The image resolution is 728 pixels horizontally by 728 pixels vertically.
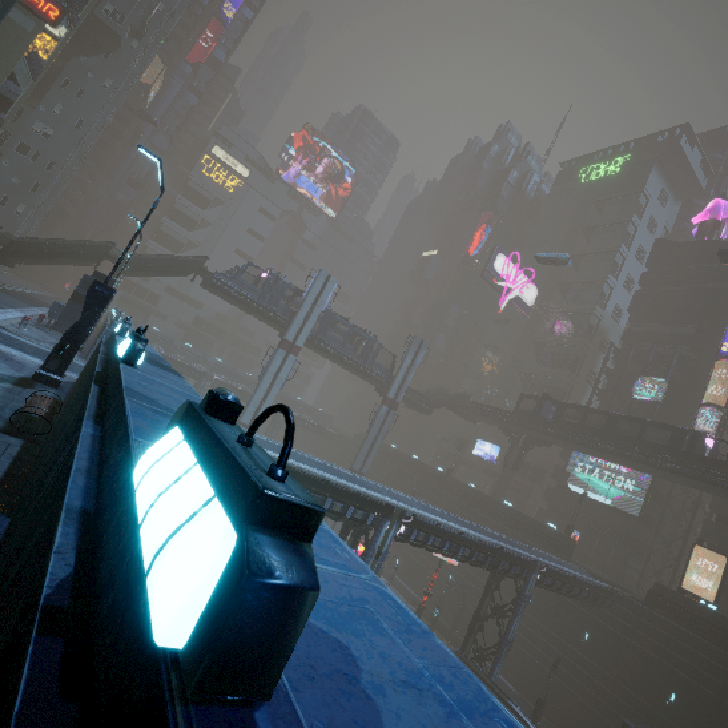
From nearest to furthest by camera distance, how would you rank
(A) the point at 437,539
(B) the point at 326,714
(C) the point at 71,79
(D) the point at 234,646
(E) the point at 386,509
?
(D) the point at 234,646 → (B) the point at 326,714 → (E) the point at 386,509 → (A) the point at 437,539 → (C) the point at 71,79

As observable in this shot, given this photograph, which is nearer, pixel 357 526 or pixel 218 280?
pixel 357 526

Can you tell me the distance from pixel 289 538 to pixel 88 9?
5778 cm

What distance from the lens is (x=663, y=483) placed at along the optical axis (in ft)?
153

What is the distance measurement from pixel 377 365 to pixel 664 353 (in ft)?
114

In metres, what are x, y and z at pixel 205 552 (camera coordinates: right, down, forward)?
(-0.35, 0.43, 0.99)

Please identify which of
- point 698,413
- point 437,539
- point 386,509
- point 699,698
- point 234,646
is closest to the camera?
point 234,646

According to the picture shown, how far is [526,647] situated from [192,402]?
47.7 meters

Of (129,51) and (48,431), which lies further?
(129,51)

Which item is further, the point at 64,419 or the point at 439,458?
the point at 439,458

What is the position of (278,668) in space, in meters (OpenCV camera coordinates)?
(-0.18, 0.65, 0.92)

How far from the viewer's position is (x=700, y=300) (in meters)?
50.7

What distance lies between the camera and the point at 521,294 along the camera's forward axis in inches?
2970

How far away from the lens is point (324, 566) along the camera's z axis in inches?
78.2

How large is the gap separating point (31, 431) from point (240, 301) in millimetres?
34699

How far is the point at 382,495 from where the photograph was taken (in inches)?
862

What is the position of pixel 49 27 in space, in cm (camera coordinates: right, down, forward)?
(-2637, -2841, 3671)

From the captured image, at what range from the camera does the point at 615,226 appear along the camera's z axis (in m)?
72.1

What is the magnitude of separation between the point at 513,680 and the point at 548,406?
26.4 metres

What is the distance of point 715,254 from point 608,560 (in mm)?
39986

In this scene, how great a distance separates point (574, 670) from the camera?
35184 millimetres

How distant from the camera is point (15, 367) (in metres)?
11.9

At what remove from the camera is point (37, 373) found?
11.3 meters
